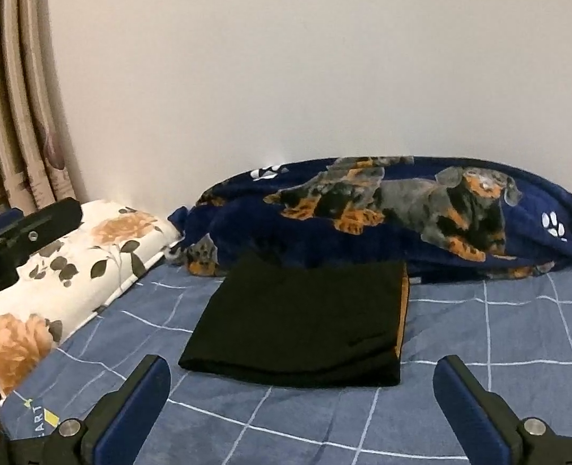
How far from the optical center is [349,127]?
669 mm

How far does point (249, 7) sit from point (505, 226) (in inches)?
27.99

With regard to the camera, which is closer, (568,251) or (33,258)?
(568,251)

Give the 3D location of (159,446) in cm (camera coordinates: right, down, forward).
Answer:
(-14.8, 23.7, 29.0)

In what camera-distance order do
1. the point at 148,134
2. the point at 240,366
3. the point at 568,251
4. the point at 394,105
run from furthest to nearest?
1. the point at 148,134
2. the point at 394,105
3. the point at 568,251
4. the point at 240,366

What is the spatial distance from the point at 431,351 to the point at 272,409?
0.210 meters

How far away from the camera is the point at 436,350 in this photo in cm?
36.4

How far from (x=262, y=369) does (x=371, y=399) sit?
13.3 cm

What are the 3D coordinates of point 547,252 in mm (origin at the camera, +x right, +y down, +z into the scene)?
(480, 24, 457)

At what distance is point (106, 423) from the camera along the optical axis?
0.069 m

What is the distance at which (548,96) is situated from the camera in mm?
458

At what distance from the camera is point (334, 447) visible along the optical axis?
0.264 meters

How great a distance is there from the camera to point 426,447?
23.9cm

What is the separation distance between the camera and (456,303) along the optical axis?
0.434m

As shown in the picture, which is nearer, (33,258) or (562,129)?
(562,129)

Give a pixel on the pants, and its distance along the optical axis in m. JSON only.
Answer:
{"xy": [304, 326], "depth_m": 0.416}

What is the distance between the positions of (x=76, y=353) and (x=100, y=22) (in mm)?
992

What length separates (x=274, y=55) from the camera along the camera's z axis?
663 millimetres
